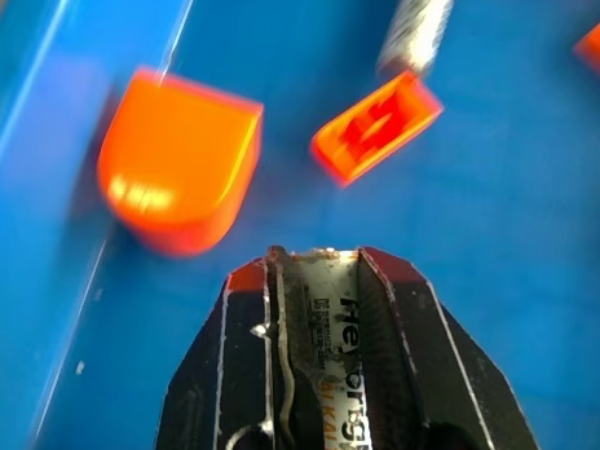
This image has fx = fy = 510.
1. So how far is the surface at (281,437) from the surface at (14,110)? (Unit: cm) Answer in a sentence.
As the crow flies, the surface at (281,437) to the surface at (14,110) is 7.2 centimetres.
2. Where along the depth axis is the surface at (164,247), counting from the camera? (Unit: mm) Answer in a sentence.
The range from the camera to the surface at (164,247) is 127 millimetres.
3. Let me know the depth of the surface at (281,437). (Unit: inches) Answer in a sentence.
The surface at (281,437) has a depth from the camera of 2.4 inches.
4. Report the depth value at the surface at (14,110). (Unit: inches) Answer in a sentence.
Along the camera's viewing axis, the surface at (14,110) is 3.4 inches out.
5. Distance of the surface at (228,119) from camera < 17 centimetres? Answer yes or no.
yes
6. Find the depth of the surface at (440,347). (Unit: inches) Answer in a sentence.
From the lens, the surface at (440,347) is about 2.7 inches away.
